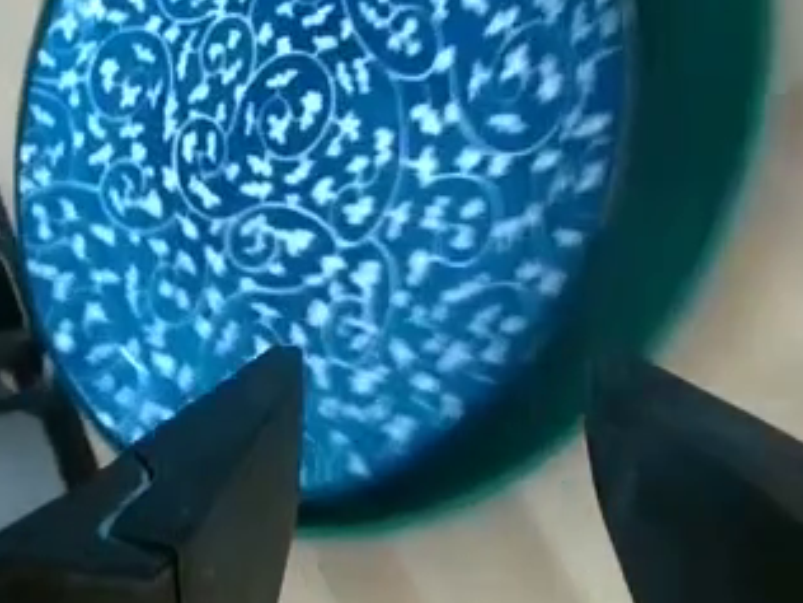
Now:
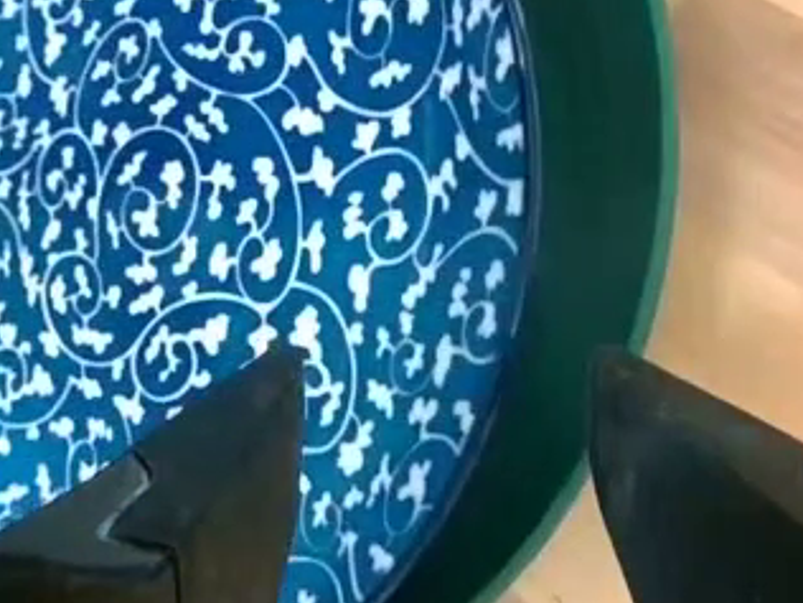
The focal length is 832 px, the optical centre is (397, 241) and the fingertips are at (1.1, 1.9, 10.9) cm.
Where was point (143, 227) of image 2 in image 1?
[273, 131]
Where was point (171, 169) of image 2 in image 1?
[312, 97]
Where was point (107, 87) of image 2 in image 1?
out of view
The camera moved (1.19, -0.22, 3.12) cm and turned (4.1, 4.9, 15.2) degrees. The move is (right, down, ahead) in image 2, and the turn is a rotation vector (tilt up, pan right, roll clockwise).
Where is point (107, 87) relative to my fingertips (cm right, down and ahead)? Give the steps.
Same point in image 1: out of view, so can't triangulate
Estimated depth ≈ 20.5 cm
Right of the camera = (x - centre x) * depth / focal length = (107 - 397) * 20.5 / 832 = -7.1 cm
Down from the camera = (y - centre y) * depth / focal length = (87 - 241) * 20.5 / 832 = -3.8 cm
Offset = (right, down, depth) - fingertips = (-7.1, -3.8, 20.5) - (1.1, 1.9, 10.9) = (-8.2, -5.7, 9.6) cm
Would the fingertips close on that exact spot? no
